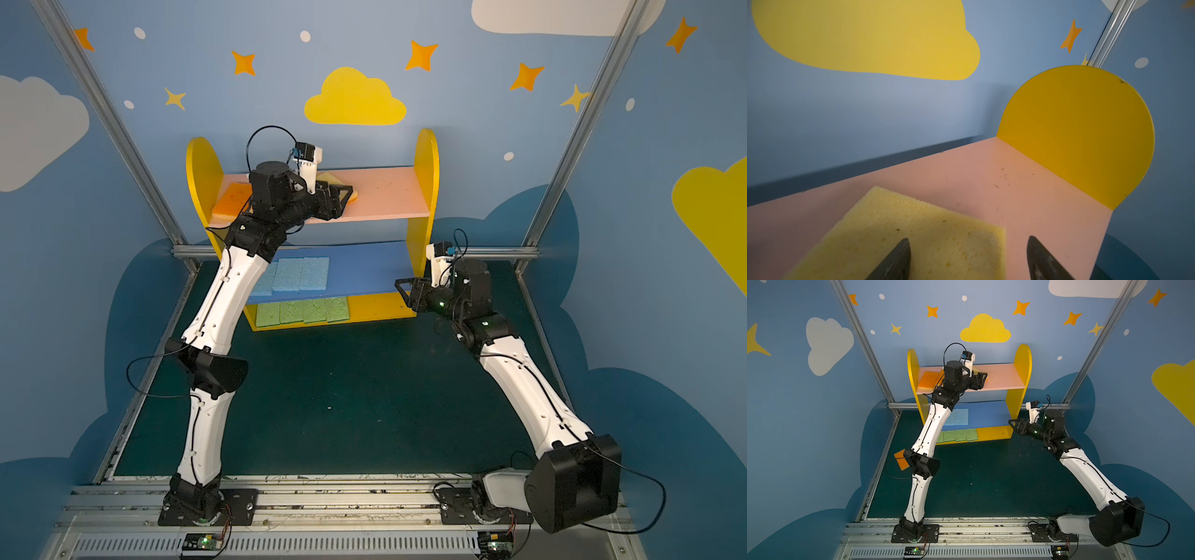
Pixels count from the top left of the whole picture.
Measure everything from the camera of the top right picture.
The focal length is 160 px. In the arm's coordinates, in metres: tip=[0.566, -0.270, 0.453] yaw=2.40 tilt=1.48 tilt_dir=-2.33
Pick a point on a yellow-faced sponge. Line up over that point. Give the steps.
Yellow-faced sponge: at (916, 237)
Spot straight below the gripper: (963, 255)
Error right in the picture ≈ -0.032 m
Error up in the picture ≈ 0.006 m
Picture right, in the arm's axes = (cos(yaw), sin(yaw)) = (cos(2.40), sin(2.40)) = (-0.737, 0.675)
Picture up, in the arm's axes = (-sin(yaw), cos(yaw)) = (-0.675, -0.737)
Move = error right · picture right + error up · picture up = -0.032 · (-0.737, 0.675) + 0.006 · (-0.675, -0.737) = (0.020, -0.026) m
New position = tip + move = (0.566, -0.270) + (0.020, -0.026) = (0.586, -0.296) m
Length of the move = √(0.020² + (-0.026)²) = 0.033 m
Already lined up (within 0.02 m)? 0.033 ≥ 0.02, so no
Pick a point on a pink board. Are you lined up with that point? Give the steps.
Pink board: at (989, 174)
Spot straight below the gripper: (963, 255)
Error right in the picture ≈ 0.039 m
Error up in the picture ≈ 0.113 m
Picture right, in the arm's axes = (cos(yaw), sin(yaw)) = (cos(2.40), sin(2.40)) = (-0.737, 0.675)
Picture up, in the arm's axes = (-sin(yaw), cos(yaw)) = (-0.675, -0.737)
Move = error right · picture right + error up · picture up = 0.039 · (-0.737, 0.675) + 0.113 · (-0.675, -0.737) = (-0.105, -0.057) m
New position = tip + move = (0.566, -0.270) + (-0.105, -0.057) = (0.461, -0.327) m
Length of the move = √((-0.105)² + (-0.057)²) = 0.119 m
Lined up (within 0.02 m)? 0.119 ≥ 0.02, so no
